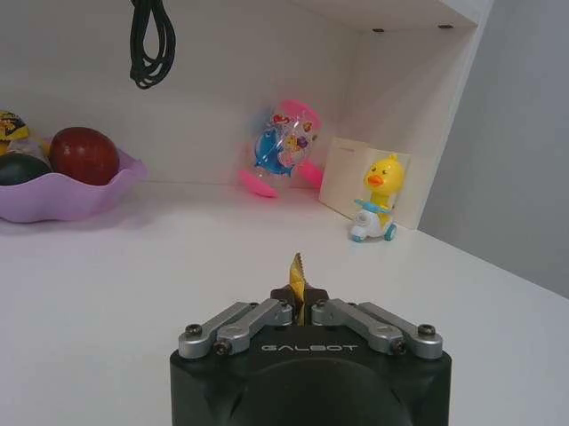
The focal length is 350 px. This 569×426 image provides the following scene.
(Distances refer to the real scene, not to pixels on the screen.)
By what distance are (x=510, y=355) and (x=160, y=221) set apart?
0.37 m

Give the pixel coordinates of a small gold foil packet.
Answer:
[295,271]

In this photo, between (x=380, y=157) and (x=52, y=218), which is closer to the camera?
(x=52, y=218)

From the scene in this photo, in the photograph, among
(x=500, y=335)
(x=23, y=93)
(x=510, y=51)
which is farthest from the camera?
(x=510, y=51)

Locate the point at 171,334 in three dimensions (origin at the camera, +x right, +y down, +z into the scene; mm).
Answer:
(-74, 80, 233)

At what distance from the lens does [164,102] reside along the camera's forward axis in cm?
53.1

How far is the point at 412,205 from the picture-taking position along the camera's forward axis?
1.971ft

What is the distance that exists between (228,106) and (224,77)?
46 millimetres

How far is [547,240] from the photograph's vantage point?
2.476 feet

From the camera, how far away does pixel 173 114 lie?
545 mm

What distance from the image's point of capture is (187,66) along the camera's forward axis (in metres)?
0.53

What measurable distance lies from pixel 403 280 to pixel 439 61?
0.38 m

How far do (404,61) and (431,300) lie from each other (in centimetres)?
44.1

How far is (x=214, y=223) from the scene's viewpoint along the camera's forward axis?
44.1cm

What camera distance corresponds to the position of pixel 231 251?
1.223ft

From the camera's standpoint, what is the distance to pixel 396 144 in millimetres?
624

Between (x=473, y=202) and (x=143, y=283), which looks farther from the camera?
(x=473, y=202)

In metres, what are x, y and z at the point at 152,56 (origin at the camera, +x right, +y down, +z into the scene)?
(-0.186, -0.231, 0.498)
